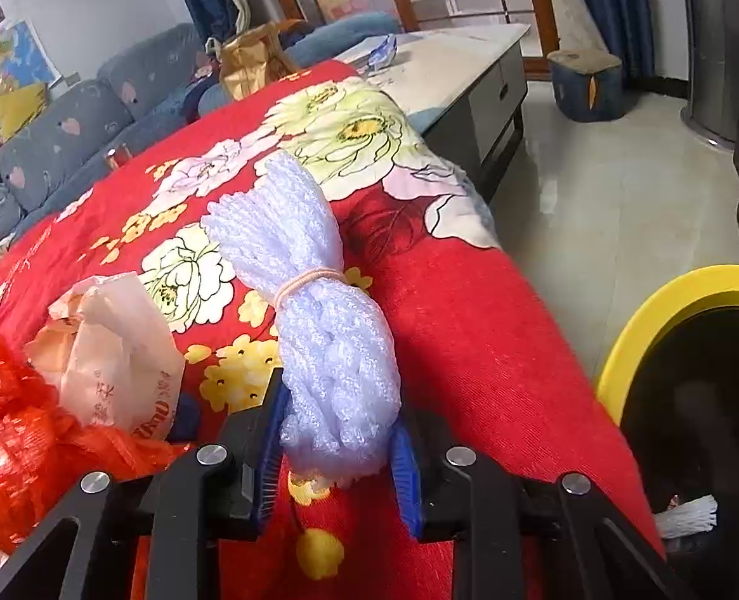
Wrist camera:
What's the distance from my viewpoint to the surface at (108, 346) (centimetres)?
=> 10.4 centimetres
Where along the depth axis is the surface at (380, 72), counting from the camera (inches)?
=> 35.5 inches
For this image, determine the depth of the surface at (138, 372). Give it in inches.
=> 4.5 inches
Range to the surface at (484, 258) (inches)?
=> 6.6 inches
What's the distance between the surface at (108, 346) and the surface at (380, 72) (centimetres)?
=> 101.3 centimetres
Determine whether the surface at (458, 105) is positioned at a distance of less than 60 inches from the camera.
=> Yes
